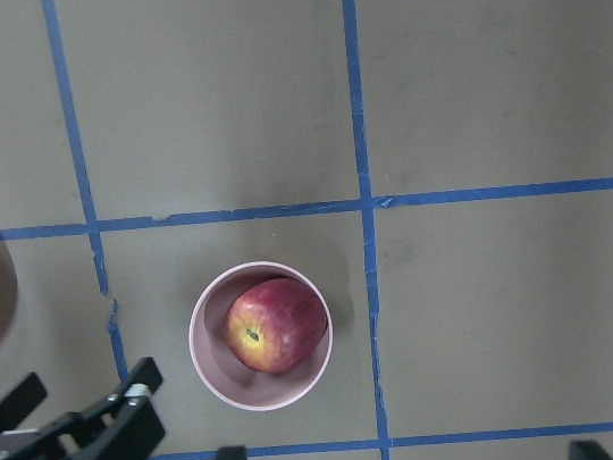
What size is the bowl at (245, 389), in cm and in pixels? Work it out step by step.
Real span ≈ 12.7 cm
Edges: (260, 261), (260, 410)
Span in the image = 410 − 261 = 149 px
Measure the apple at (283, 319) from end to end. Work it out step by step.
Real span ≈ 8.6 cm
Edges: (231, 351), (319, 299)
Span in the image = √((319 − 231)² + (351 − 299)²) = 102 px
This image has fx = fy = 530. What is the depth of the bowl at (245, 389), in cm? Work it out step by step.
Distance = focal length × real span / span in the image = 530 × 12.7 / 149 = 45.2 cm
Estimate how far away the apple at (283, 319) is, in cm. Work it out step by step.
Distance = focal length × real span / span in the image = 530 × 8.6 / 102 = 44.7 cm
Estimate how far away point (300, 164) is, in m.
0.452
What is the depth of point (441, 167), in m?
0.453
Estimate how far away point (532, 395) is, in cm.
50.7
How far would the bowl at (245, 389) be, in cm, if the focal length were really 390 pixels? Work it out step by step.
Distance = focal length × real span / span in the image = 390 × 12.7 / 149 = 33.2 cm
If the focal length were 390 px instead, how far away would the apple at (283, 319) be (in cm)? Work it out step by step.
Distance = focal length × real span / span in the image = 390 × 8.6 / 102 = 32.9 cm
